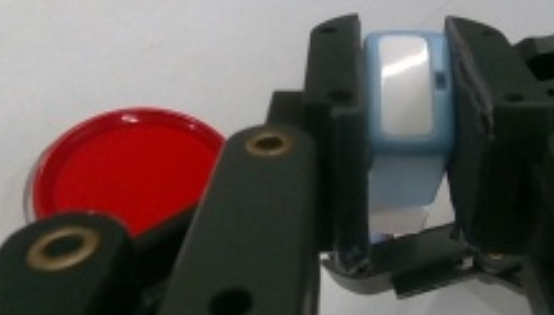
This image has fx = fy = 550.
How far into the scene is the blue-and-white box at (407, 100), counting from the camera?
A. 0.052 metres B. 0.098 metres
B
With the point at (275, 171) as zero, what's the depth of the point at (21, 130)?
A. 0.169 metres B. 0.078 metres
A
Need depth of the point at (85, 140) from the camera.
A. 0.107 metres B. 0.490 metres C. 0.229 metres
C
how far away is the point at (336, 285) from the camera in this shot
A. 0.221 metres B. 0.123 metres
A
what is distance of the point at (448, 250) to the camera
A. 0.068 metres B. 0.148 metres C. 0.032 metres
B
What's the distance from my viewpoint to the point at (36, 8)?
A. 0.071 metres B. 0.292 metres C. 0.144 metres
B
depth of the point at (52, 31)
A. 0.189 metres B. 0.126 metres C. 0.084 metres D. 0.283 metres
D
